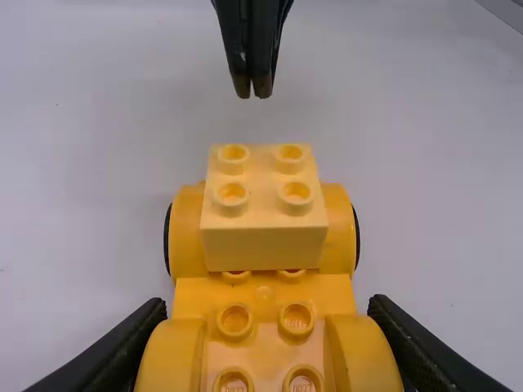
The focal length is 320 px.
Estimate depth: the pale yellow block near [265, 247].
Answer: 3.3 in from the camera.
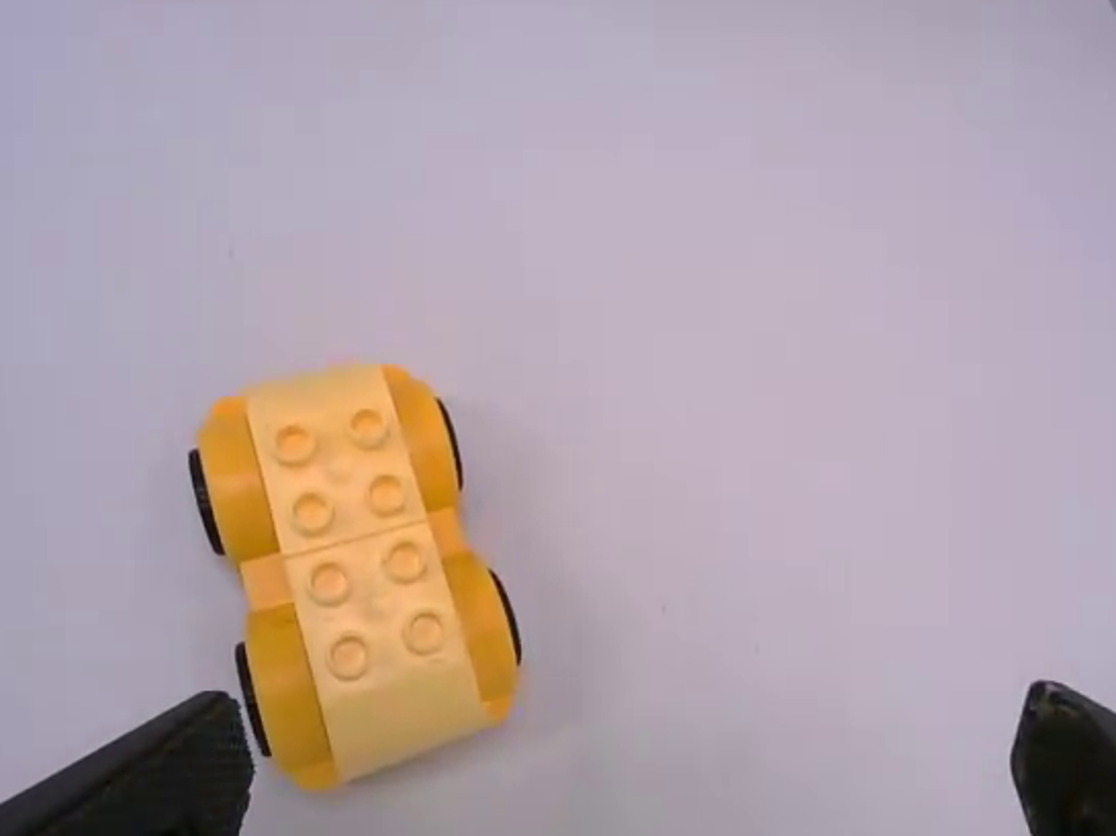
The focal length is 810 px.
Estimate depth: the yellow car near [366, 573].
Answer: 6.8 in from the camera.
